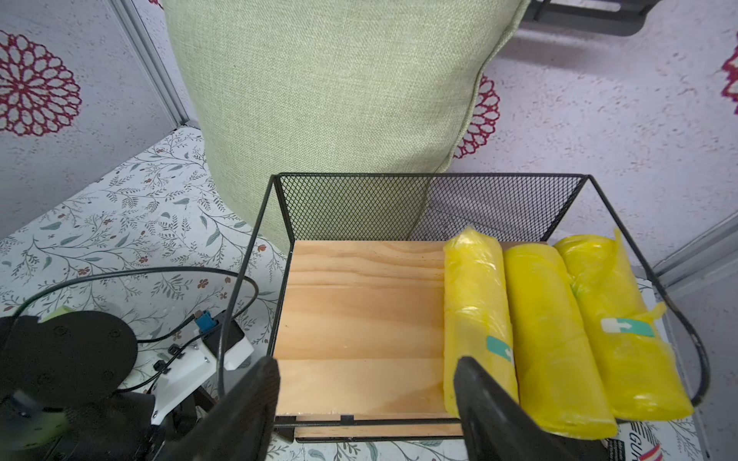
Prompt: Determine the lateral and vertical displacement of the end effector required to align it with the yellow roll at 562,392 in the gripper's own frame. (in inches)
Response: Right by 4.9 in, down by 2.9 in.

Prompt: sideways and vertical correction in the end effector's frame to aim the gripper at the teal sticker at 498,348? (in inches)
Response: Right by 3.5 in, down by 2.4 in.

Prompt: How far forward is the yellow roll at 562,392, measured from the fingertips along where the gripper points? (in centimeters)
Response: 4.1 cm.

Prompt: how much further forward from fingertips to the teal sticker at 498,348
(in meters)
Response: 0.062 m.

